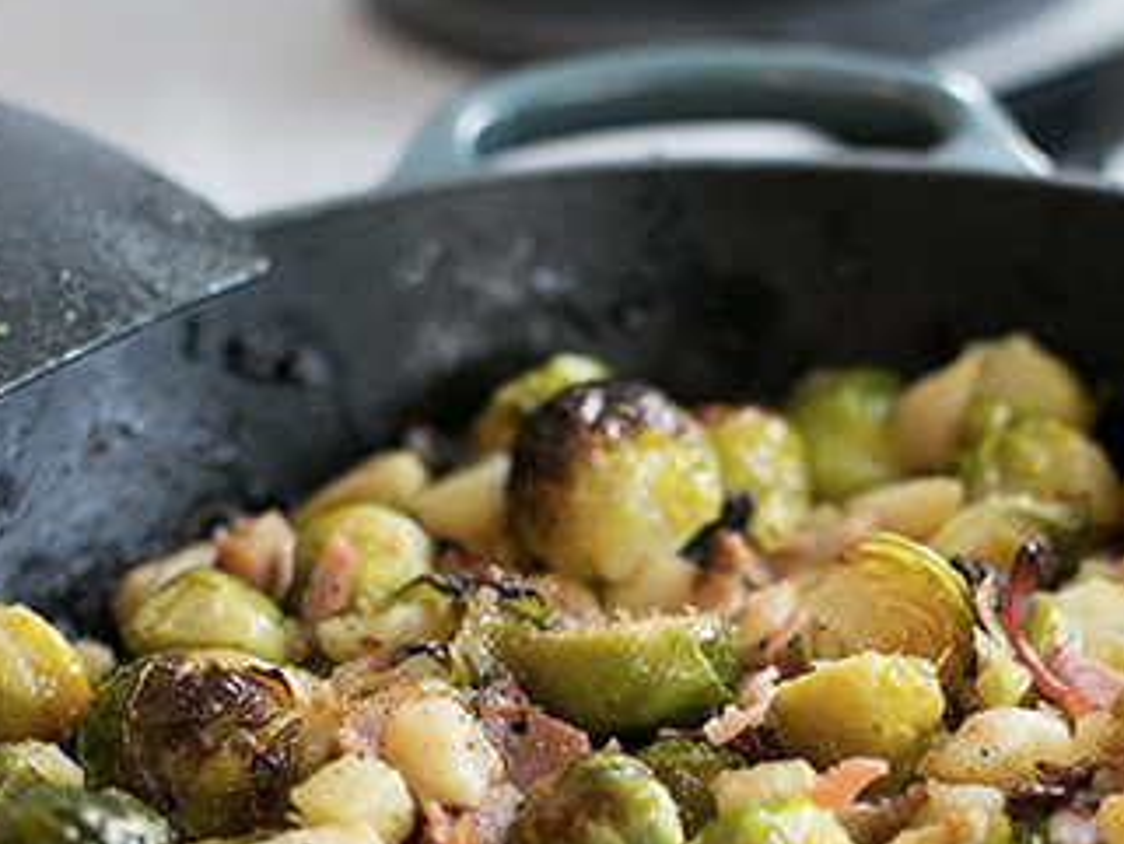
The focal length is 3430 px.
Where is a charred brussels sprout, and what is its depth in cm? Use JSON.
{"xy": [204, 740], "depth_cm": 47.2}
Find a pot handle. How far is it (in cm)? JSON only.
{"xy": [723, 92], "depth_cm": 55.3}
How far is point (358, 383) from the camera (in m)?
0.553
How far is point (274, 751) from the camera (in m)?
0.474
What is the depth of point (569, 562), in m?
0.521
